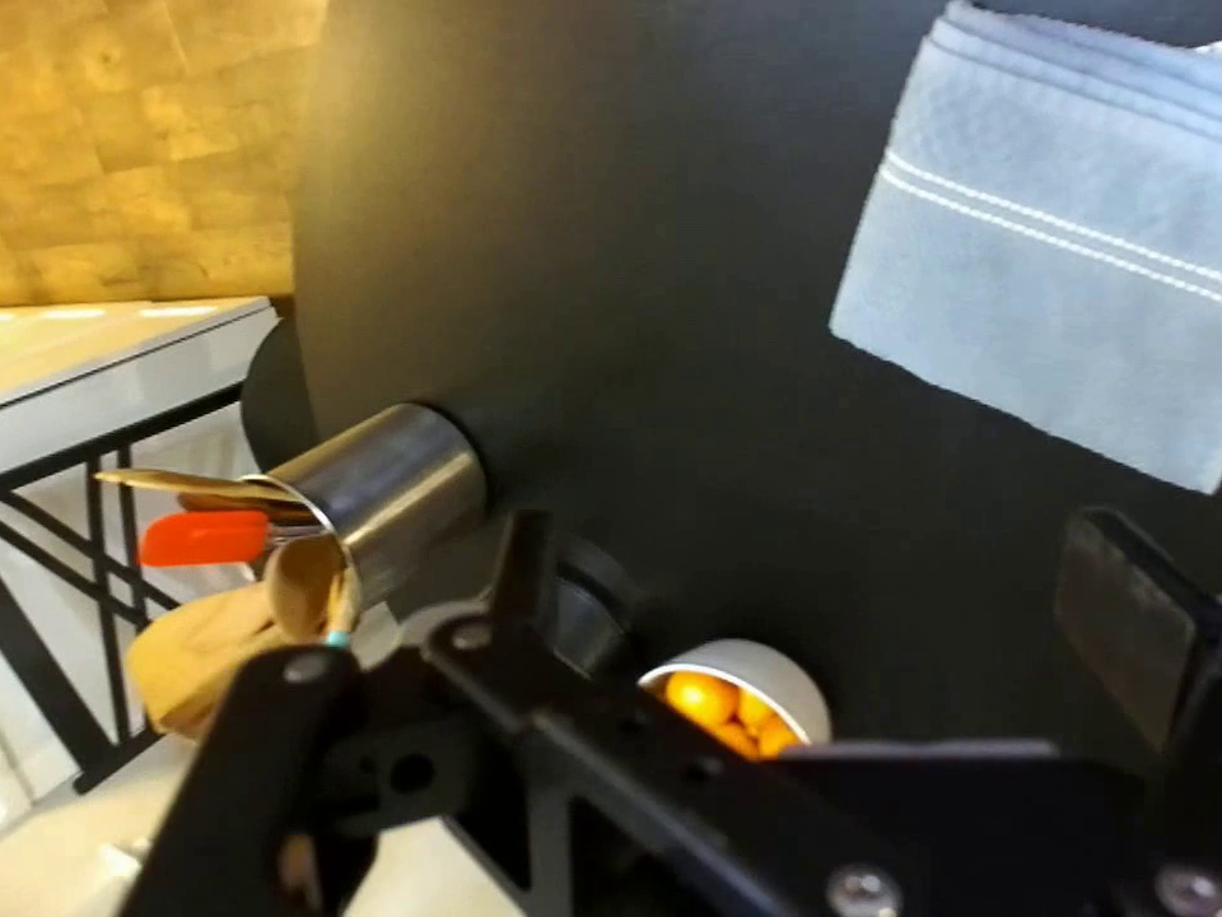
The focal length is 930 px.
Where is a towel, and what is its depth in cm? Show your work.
Pixel: (1141, 227)
Opposite edges: (1063, 437), (1217, 56)
Apparent span = √((1217 − 1063)² + (437 − 56)²) = 411 px
True span ≈ 19.2 cm
Depth = focal length × true span / apparent span = 930 × 19.2 / 411 = 43.4 cm
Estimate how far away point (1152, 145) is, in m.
0.42
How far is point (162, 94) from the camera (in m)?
2.01
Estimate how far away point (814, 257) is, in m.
0.55
